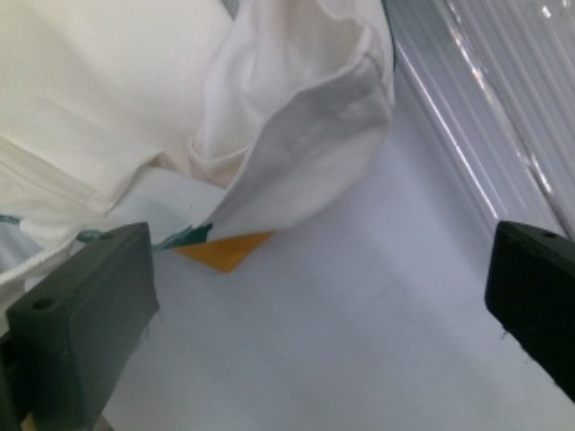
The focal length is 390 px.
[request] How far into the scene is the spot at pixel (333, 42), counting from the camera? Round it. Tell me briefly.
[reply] The camera is separated from the spot at pixel (333, 42) by 12 cm.
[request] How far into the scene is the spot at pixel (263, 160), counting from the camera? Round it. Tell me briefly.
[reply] The camera is separated from the spot at pixel (263, 160) by 13 cm.
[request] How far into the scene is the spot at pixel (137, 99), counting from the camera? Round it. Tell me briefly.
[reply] The camera is separated from the spot at pixel (137, 99) by 21 cm.
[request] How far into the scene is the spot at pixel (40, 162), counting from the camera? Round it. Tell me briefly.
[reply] The camera is separated from the spot at pixel (40, 162) by 16 cm.
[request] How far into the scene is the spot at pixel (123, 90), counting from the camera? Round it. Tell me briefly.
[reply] The camera is separated from the spot at pixel (123, 90) by 21 cm.
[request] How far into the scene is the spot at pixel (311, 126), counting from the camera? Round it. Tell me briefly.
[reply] The camera is separated from the spot at pixel (311, 126) by 13 cm.
